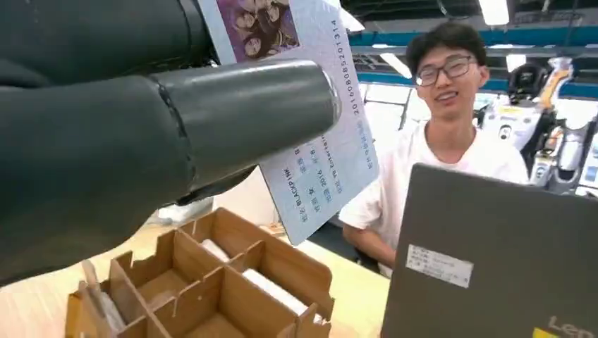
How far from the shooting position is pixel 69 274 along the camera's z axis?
40.8cm

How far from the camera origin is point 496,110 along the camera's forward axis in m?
1.617

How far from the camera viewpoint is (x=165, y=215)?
64.8 cm

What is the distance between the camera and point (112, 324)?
0.247 metres

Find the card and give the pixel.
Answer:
(338, 155)
